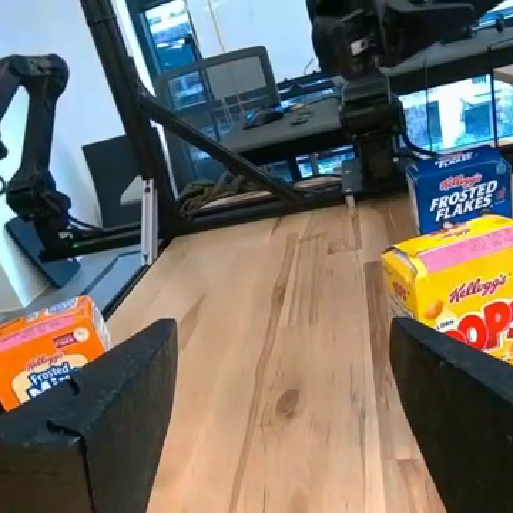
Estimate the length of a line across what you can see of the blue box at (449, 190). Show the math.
Physical span: about 7.9 cm
Endpoints: (410, 199), (511, 178)
Span in pixels = sqrt((511 - 410)^2 + (199 - 178)^2) = 103 px
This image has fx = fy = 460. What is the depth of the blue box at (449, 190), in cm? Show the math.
Depth = focal length * physical span / span in pixels = 460 * 7.9 / 103 = 35.3 cm
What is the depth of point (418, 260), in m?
0.241
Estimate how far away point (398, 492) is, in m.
0.263
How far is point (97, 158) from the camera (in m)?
3.454
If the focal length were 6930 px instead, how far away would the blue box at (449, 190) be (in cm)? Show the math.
Depth = focal length * physical span / span in pixels = 6930 * 7.9 / 103 = 531.5 cm
